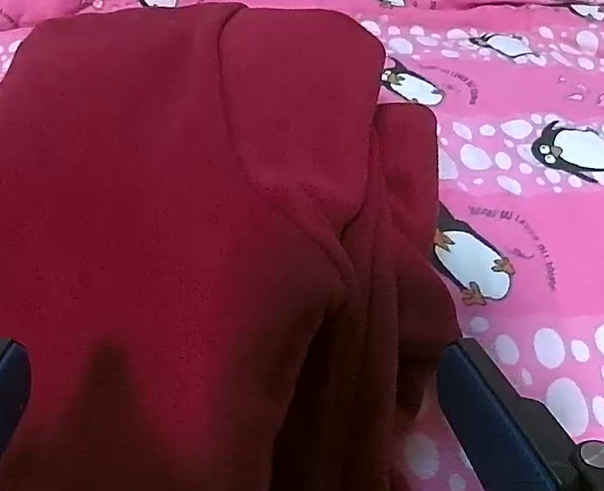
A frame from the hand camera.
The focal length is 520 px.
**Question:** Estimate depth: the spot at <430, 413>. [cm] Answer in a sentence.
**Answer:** The distance between the lens and the spot at <430, 413> is 17.6 centimeters.

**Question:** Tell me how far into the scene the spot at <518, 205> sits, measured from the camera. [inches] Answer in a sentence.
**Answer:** Seen from the camera, the spot at <518, 205> lies at a depth of 9.3 inches.

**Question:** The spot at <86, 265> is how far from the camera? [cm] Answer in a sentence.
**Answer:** In camera coordinates, the spot at <86, 265> has a depth of 15.4 centimeters.

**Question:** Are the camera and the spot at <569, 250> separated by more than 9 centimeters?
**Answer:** yes

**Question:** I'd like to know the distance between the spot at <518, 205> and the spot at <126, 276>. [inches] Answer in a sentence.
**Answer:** A string stretched from the spot at <518, 205> to the spot at <126, 276> would measure 7.1 inches.

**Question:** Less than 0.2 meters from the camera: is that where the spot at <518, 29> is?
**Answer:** no

